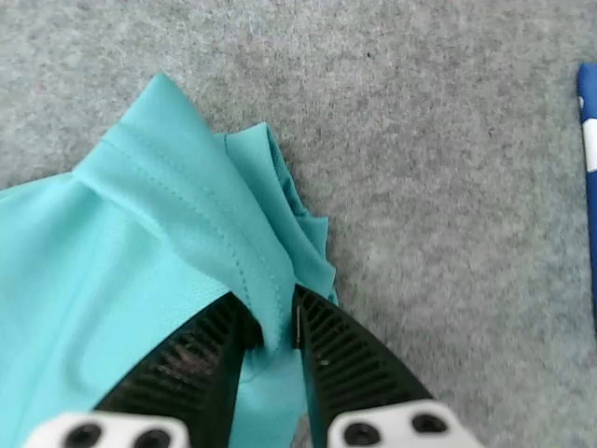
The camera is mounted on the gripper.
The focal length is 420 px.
Compared with the teal shirt at column 140, row 242, is the surface at column 587, row 381 closer to the camera?
a. No b. Yes
a
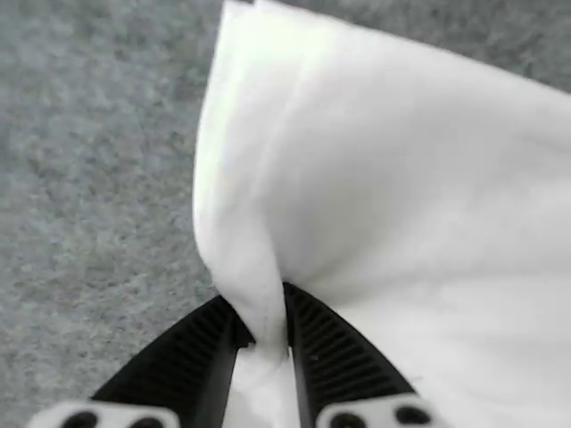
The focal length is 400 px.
Compared with the surface at column 110, row 349, is the surface at column 43, row 119 closer to the camera?
a. No b. Yes
b
